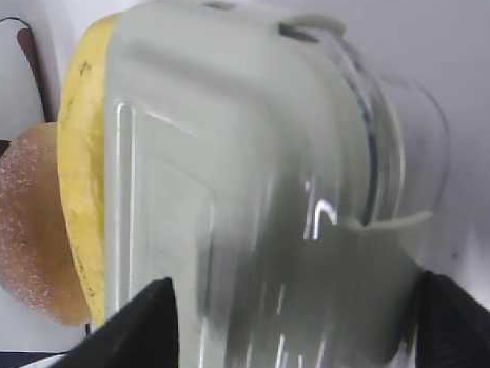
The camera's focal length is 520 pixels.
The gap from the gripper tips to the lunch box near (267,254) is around 22 mm.
